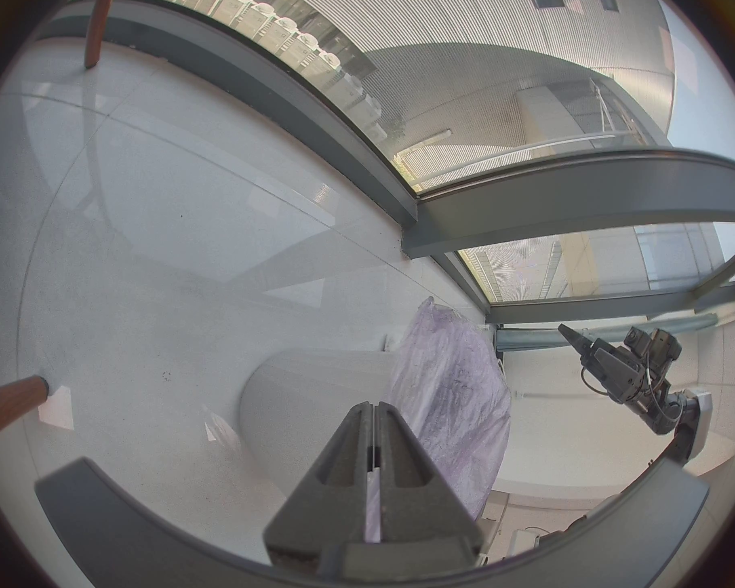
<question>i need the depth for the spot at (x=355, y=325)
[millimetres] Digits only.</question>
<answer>415</answer>
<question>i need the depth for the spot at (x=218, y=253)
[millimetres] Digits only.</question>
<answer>228</answer>
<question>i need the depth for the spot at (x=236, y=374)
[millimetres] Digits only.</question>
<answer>231</answer>
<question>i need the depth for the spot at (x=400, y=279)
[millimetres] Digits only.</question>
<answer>566</answer>
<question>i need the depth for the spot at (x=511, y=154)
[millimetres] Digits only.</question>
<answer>379</answer>
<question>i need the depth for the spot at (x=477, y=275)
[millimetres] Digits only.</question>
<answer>1124</answer>
